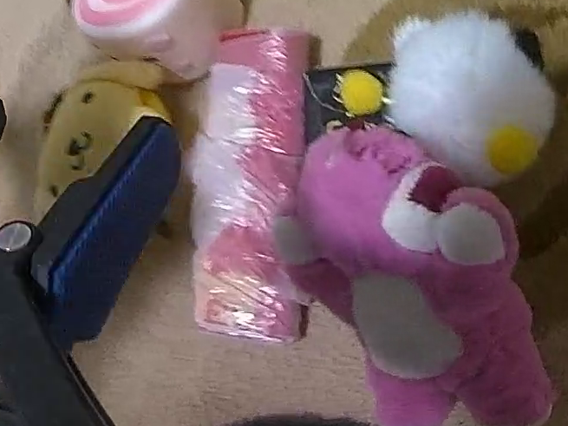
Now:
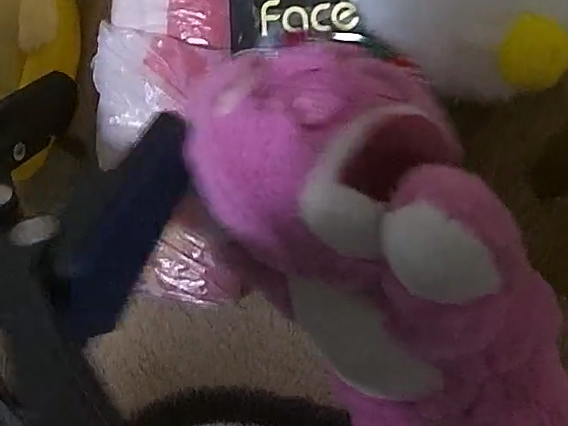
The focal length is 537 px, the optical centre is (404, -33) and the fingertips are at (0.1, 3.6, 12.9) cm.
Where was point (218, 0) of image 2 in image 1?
[293, 122]
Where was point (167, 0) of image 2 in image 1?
[253, 120]
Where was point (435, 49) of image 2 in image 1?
[448, 149]
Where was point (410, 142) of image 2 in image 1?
[451, 181]
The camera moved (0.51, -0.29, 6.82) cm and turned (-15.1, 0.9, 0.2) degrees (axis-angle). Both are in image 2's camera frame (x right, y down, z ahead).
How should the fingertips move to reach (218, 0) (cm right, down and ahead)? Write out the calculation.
In image 1: (293, 122)
Lens distortion: small
Without the rotation = (293, 122) rotated by (15.1, -0.9, -0.2) degrees = (289, -23)
Shift in x = 289 - 218 = 71 px
Pixels from centre = 289 - 404 = -115 px
Depth = (focal length × move right - pixels from centre × move ahead) / shift = (537 × 0.51 - (-115) × 6.82) / 71 = (273.87 - (-784.3)) / 71 = 1058.17 / 71 = 14.9 cm
Right of the camera ≈ -5.4 cm
Down from the camera ≈ 1.0 cm
From the fingertips = (right, down, depth) - fingertips = (-5.4, 1.0, 14.9) - (0.1, 3.6, 12.9) = (-5.5, -2.6, 2.0) cm
Between the fingers? no
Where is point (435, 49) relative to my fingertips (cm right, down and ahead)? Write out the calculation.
In image 1: (448, 149)
Lens distortion: too large to triangulate
Depth ≈ 11.1 cm
Right of the camera = (x - centre x) × depth / focal length = (435 - 404) × 11.1 / 537 = 0.6 cm
Down from the camera = (y - centre y) × depth / focal length = (49 - (-33)) × 11.1 / 537 = 1.7 cm
From the fingertips = (right, down, depth) - fingertips = (0.6, 1.7, 11.1) - (0.1, 3.6, 12.9) = (0.5, -1.9, -1.8) cm
Between the fingers? no
